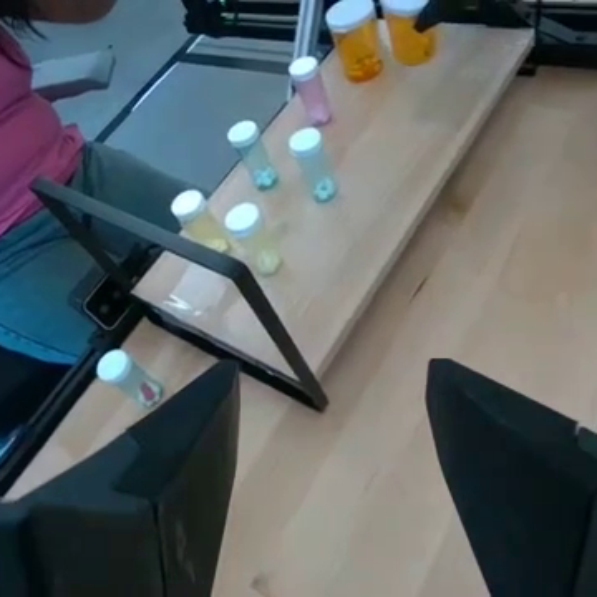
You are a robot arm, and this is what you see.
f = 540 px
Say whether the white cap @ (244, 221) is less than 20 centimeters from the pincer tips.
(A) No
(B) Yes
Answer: (A) No
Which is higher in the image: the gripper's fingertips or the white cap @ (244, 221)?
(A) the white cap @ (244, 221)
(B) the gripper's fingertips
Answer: (A) the white cap @ (244, 221)
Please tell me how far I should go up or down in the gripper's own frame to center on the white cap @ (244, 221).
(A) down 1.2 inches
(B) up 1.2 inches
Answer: (A) down 1.2 inches
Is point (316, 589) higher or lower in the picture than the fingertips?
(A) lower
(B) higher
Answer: (A) lower
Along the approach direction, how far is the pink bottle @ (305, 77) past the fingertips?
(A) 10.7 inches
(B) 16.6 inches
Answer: (B) 16.6 inches
